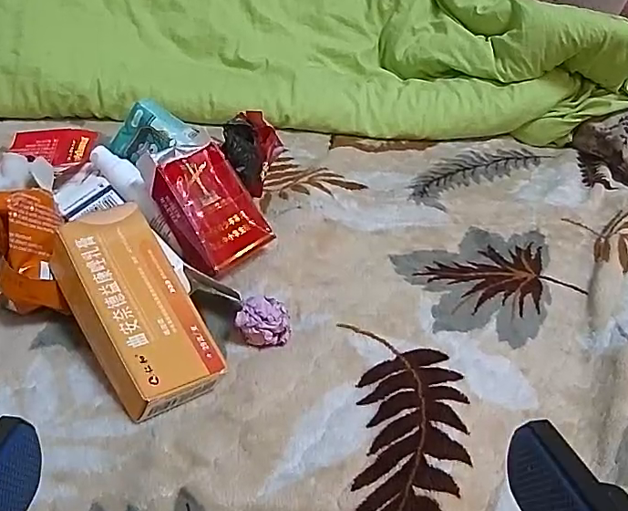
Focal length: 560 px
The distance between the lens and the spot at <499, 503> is 0.22 m.
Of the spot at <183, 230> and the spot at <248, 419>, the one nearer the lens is the spot at <248, 419>.
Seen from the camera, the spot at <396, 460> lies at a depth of 0.23 m.
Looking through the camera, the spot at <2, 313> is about 0.28 m away.
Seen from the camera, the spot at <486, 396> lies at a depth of 0.28 m.
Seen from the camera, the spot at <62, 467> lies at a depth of 0.21 m.
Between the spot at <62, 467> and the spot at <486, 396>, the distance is 0.21 m.
